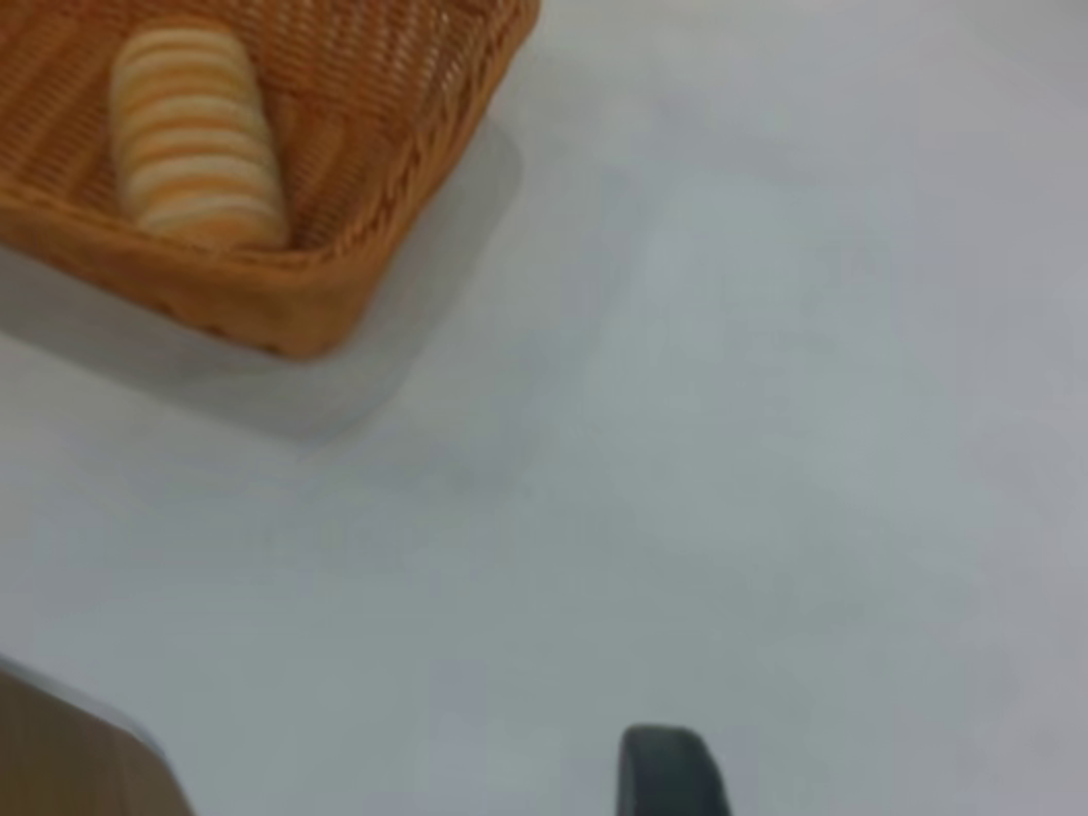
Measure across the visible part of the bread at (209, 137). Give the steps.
Real size ≈ 6.3 cm
Edge pixels: (113, 152), (268, 129)
Apparent size = √((268 - 113)² + (152 - 129)²) = 157 px
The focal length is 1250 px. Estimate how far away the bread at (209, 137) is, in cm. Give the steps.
Distance from the camera = focal length · real size / apparent size = 1250 · 6.3 / 157 = 50.2 cm
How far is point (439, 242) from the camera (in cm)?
54.9
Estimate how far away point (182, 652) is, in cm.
44.7
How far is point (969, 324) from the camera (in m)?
0.542
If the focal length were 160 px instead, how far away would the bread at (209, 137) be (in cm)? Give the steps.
Distance from the camera = focal length · real size / apparent size = 160 · 6.3 / 157 = 6.4 cm
